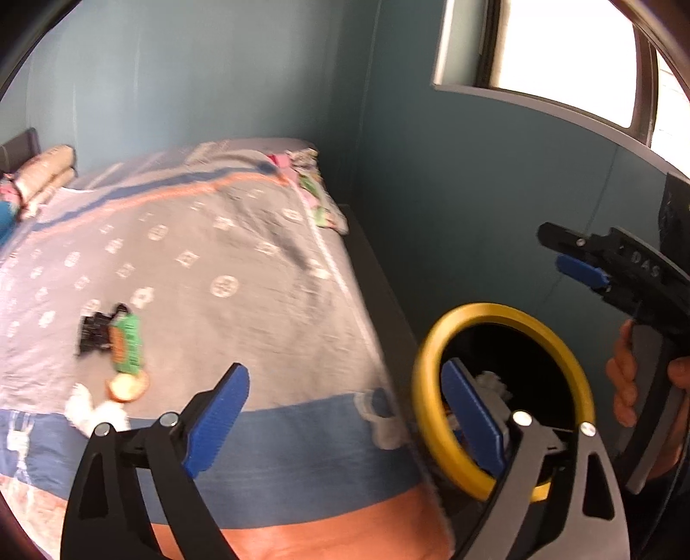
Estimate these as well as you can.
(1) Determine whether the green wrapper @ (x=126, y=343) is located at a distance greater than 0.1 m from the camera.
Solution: yes
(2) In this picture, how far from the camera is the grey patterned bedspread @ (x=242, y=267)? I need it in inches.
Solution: It's 17.1 in away.
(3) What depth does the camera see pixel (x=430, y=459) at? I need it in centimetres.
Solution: The camera is 24.1 cm from pixel (x=430, y=459).
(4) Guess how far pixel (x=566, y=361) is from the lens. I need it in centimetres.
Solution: Estimated at 27.8 cm.
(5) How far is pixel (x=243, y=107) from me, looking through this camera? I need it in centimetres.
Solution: Roughly 119.7 cm.
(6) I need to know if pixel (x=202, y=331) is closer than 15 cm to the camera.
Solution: no
